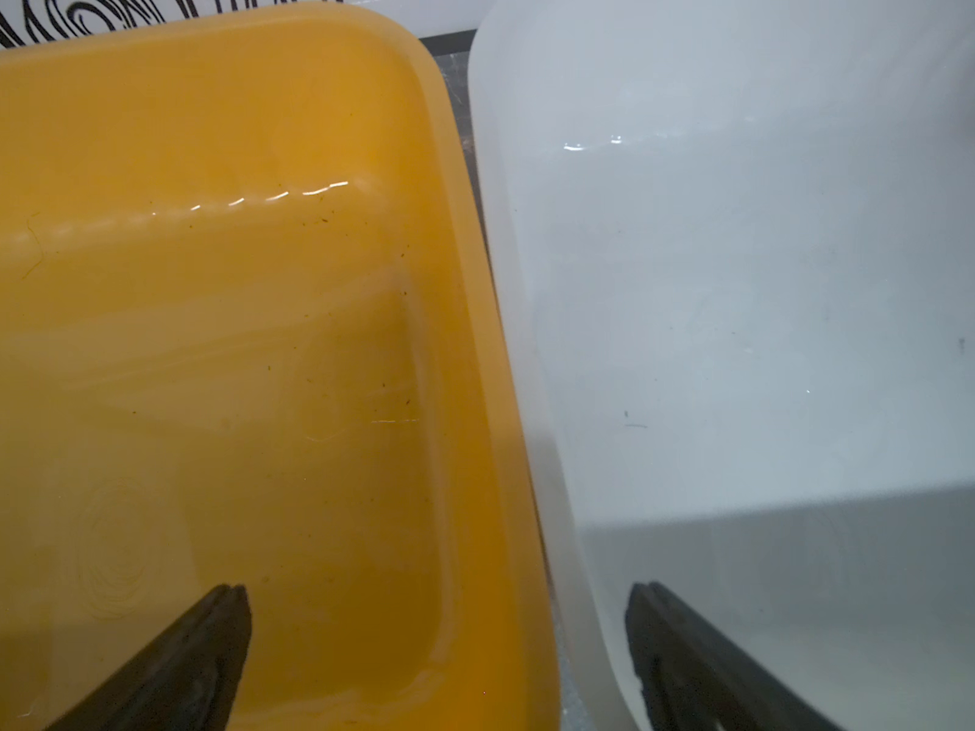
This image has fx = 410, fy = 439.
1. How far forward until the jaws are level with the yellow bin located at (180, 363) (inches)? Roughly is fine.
4 in.
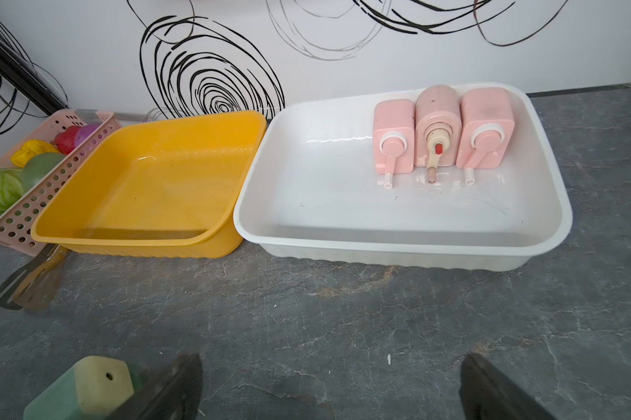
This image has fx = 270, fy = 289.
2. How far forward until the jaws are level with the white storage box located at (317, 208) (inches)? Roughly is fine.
12 in.
